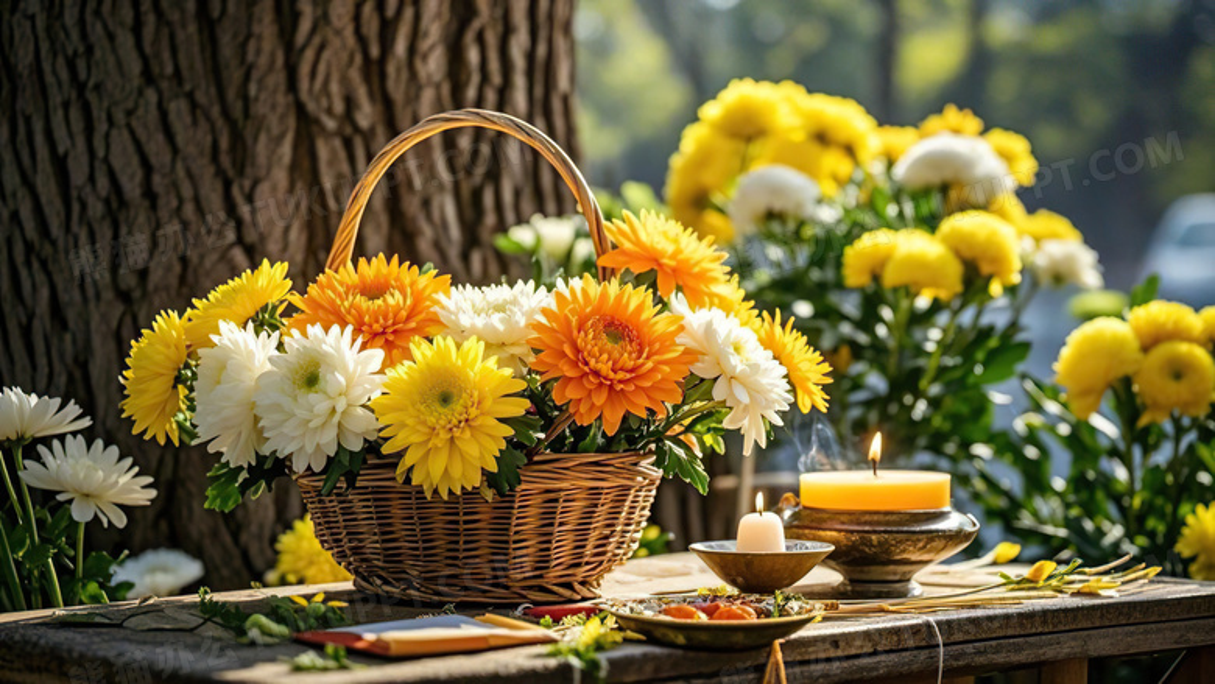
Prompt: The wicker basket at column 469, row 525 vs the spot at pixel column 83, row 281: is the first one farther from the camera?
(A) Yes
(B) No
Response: B

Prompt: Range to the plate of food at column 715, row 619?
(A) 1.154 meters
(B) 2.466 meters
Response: A

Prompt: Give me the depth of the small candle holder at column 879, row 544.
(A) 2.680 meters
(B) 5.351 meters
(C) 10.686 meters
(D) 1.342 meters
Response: D

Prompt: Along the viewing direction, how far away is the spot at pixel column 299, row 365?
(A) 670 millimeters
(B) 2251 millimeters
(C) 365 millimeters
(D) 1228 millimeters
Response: D

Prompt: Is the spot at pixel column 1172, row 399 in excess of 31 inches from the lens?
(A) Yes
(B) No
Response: A

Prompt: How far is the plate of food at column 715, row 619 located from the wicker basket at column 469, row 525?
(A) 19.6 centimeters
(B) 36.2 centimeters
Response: A

